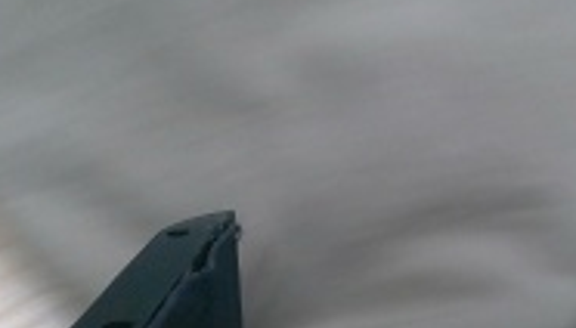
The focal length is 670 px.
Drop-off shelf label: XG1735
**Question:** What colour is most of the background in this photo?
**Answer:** grey

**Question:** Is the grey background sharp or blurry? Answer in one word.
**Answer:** blurry

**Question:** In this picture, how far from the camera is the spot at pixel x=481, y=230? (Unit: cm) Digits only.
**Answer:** 10.0

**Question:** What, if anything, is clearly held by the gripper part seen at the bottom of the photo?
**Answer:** nothing visible

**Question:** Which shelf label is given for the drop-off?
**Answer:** XG1735

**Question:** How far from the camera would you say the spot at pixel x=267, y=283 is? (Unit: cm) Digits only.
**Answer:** 10.0

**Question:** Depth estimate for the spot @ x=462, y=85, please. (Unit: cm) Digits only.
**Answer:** 12.2

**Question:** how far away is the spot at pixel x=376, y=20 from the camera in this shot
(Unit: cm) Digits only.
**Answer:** 14.5

